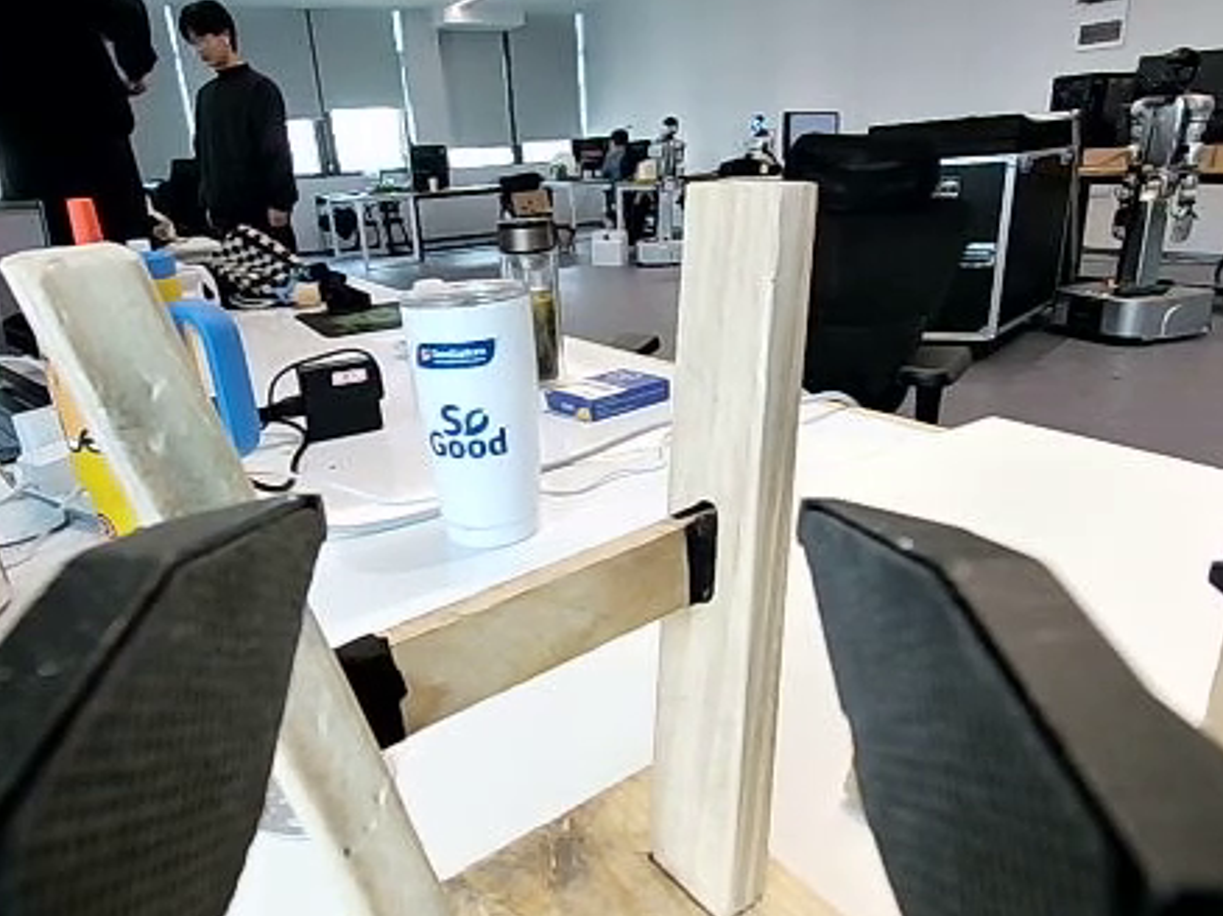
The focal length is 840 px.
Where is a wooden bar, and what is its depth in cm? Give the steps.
Position in the image: (741, 339)
Opposite edges: (699, 901), (753, 183)
Span in pixels = √((753 − 699)² + (901 − 183)²) = 720 px
Real span ≈ 21.3 cm
Depth = focal length × real span ÷ span in pixels = 840 × 21.3 ÷ 720 = 24.9 cm
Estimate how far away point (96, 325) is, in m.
0.14
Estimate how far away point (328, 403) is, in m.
0.82
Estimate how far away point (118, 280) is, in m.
0.14
